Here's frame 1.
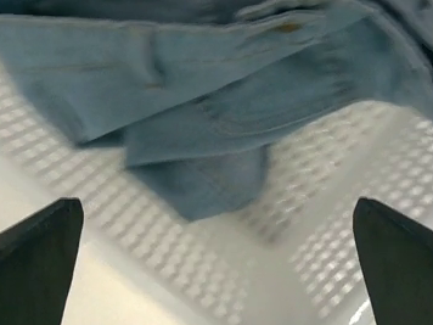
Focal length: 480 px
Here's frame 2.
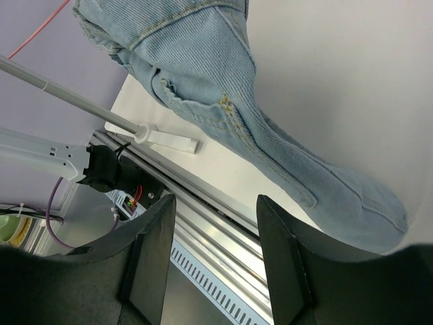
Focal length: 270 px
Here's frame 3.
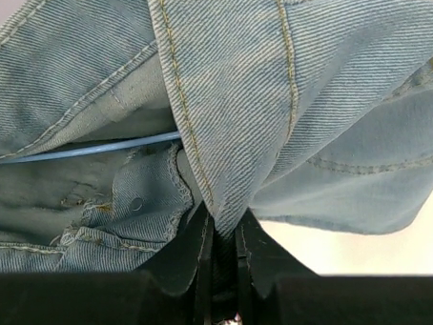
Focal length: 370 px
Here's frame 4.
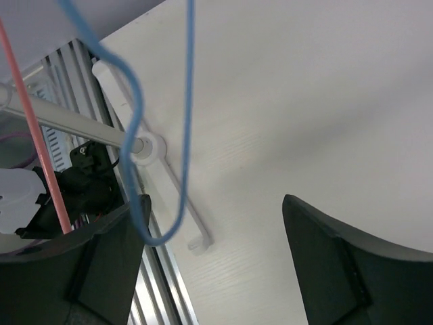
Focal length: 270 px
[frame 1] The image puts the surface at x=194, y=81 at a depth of twelve inches.
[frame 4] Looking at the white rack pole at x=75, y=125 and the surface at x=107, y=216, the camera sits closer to the surface at x=107, y=216.
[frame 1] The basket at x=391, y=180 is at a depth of thirteen inches.
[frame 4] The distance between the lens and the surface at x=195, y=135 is seventeen inches.
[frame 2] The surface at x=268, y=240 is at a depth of five inches.
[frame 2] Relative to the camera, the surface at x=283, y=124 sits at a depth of eighteen inches.
